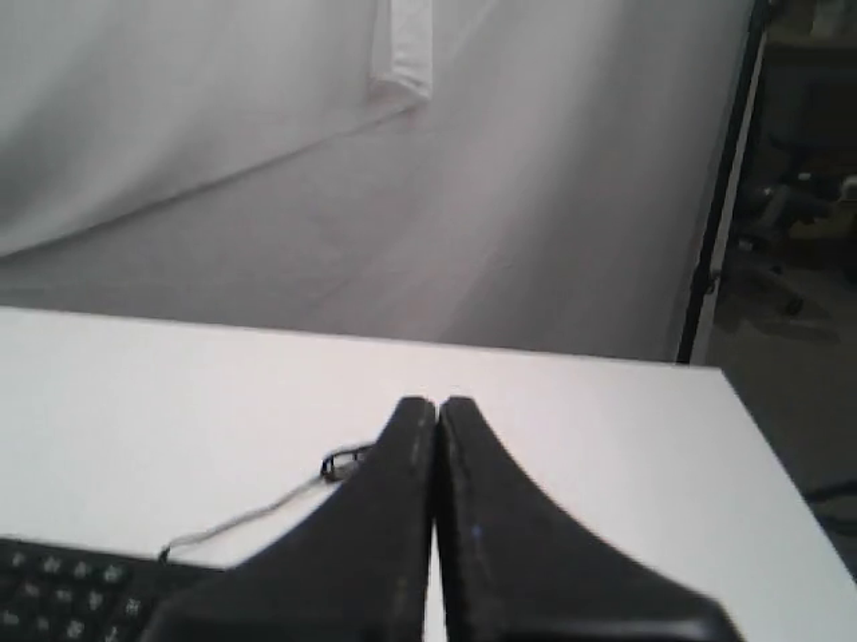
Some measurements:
Operator: Please state the horizontal and vertical adjustment that aligns the gripper's axis with the keyboard @ column 60, row 594. (Unit: cm)
Robot: 21.5 left, 22.9 down
Operator: The keyboard @ column 60, row 594: still ahead of the fingertips after they advance 40 centimetres in the direction they face? Reply YES or NO.
Robot: NO
